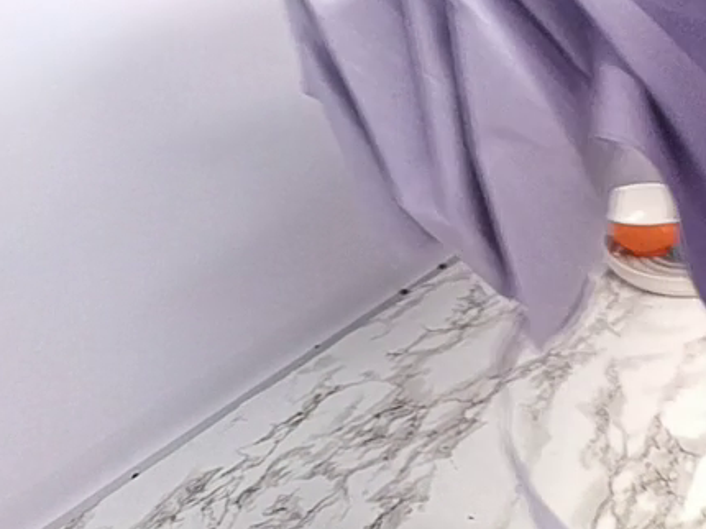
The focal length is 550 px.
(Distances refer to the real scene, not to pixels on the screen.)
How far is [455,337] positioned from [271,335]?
203mm

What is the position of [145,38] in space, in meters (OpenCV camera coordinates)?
(-0.199, -0.211, 0.472)

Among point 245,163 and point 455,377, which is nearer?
point 455,377

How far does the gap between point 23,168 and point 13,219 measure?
0.148 ft

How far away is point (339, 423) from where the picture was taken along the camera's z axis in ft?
1.62

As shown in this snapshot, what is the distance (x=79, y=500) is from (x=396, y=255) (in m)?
0.47

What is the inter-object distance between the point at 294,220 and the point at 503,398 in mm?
291

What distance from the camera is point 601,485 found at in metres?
0.34

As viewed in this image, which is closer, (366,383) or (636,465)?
(636,465)

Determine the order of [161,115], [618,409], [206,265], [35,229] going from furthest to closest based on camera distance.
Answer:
[206,265] > [161,115] > [35,229] > [618,409]

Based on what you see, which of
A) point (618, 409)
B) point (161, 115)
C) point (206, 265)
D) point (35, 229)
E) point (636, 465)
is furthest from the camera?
point (206, 265)

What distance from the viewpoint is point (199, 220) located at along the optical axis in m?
0.54

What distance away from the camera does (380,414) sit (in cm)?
48.7

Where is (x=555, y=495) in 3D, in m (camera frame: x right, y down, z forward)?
(0.140, 0.163, 0.349)

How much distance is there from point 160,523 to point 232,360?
0.658ft

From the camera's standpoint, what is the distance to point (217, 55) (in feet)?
1.69

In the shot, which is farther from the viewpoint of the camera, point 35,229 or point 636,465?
point 35,229

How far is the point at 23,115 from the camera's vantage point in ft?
1.39

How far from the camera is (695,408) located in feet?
1.21

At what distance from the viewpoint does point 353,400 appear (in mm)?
515

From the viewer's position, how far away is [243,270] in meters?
0.58

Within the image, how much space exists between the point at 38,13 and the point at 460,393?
512 mm

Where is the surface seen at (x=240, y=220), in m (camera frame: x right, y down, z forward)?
(-0.116, -0.045, 0.566)
